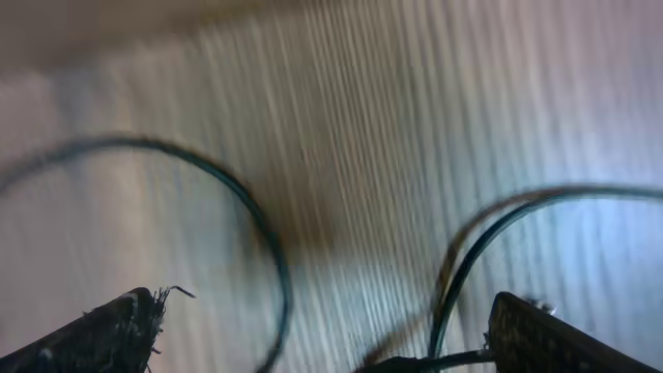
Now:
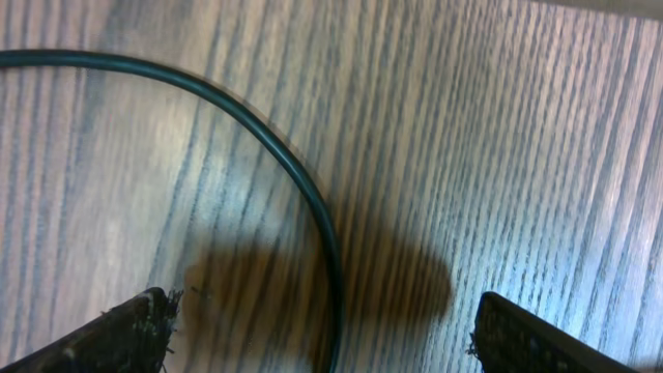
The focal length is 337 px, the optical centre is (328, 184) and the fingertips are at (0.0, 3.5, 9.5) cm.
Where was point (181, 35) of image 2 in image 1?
[113, 113]
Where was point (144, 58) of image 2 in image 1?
[95, 136]
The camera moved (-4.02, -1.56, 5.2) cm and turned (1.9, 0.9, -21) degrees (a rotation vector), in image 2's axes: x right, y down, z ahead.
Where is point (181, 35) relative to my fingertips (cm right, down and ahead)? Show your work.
Match in image 1: (113, 113)
Lens distortion: small
Corrected for the turn = (113, 113) rotated by (-1.9, -0.9, 21) degrees = (146, 51)
Disparity in x = 146 - 181 = -35 px
Pixels from centre = 146 - 328 = -182 px
Depth = (focal length · move right - pixels from centre · move ahead) / disparity = (337 · (-4.02) - (-182) · 5.2) / (-35) = (-1354.74 - (-946.4)) / (-35) = -408.34 / (-35) = 11.7 cm
Right of the camera = (x - centre x) · depth / focal length = (181 - 328) · 11.7 / 337 = -5.1 cm
Down from the camera = (y - centre y) · depth / focal length = (35 - 184) · 11.7 / 337 = -5.2 cm
From the fingertips = (right, down, depth) - fingertips = (-5.1, -5.2, 11.7) - (0.0, 3.5, 9.5) = (-5.1, -8.7, 2.2) cm
If I closed now, would that point be between the fingertips? no
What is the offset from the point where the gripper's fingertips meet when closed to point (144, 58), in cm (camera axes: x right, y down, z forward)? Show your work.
Match in image 1: (95, 136)
Lens distortion: small
Corrected for the turn = (95, 136) rotated by (-1.9, -0.9, 21) degrees = (120, 65)
Disparity in x = 120 - 144 = -24 px
Pixels from centre = 120 - 328 = -208 px
Depth = (focal length · move right - pixels from centre · move ahead) / disparity = (337 · (-4.02) - (-208) · 5.2) / (-24) = (-1354.74 - (-1081.6)) / (-24) = -273.14 / (-24) = 11.4 cm
Right of the camera = (x - centre x) · depth / focal length = (144 - 328) · 11.4 / 337 = -6.2 cm
Down from the camera = (y - centre y) · depth / focal length = (58 - 184) · 11.4 / 337 = -4.3 cm
From the fingertips = (right, down, depth) - fingertips = (-6.2, -4.3, 11.4) - (0.0, 3.5, 9.5) = (-6.2, -7.8, 1.9) cm
If I closed now, would that point be between the fingertips? no
